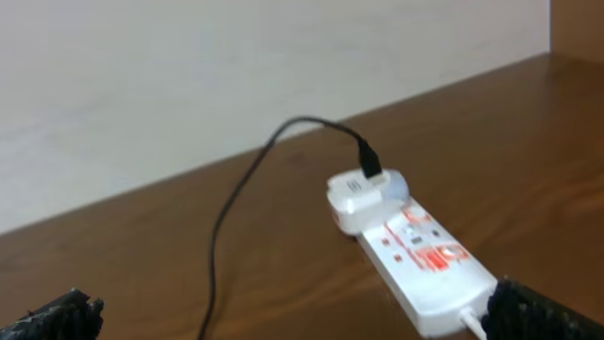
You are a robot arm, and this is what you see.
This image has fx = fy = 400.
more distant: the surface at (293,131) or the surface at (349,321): The surface at (293,131).
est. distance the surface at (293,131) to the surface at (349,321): 38.2 cm.
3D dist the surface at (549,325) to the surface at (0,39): 62.6 cm.
